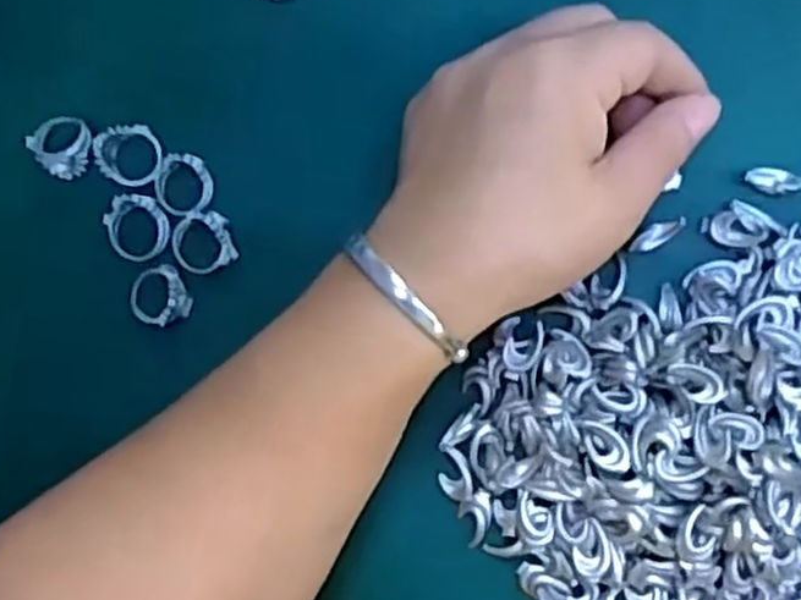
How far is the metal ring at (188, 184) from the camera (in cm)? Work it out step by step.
Edges: (183, 152), (183, 214)
Physical size ≈ 2.2 cm
Size in the image = 214 - 152 = 62 px
Focal length ≈ 900 px
Distance from the camera = focal length × physical size / size in the image = 900 × 2.2 / 62 = 31.9 cm
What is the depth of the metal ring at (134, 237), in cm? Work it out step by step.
Edges: (136, 194), (136, 263)
Physical size ≈ 2.5 cm
Size in the image = 263 - 194 = 69 px
Distance from the camera = focal length × physical size / size in the image = 900 × 2.5 / 69 = 32.6 cm
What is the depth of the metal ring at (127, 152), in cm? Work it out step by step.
Edges: (92, 154), (163, 154)
Physical size ≈ 2.6 cm
Size in the image = 163 - 92 = 71 px
Distance from the camera = focal length × physical size / size in the image = 900 × 2.6 / 71 = 33.0 cm
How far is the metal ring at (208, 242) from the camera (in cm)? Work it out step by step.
Edges: (170, 249), (237, 249)
Physical size ≈ 2.4 cm
Size in the image = 237 - 170 = 67 px
Distance from the camera = focal length × physical size / size in the image = 900 × 2.4 / 67 = 32.2 cm
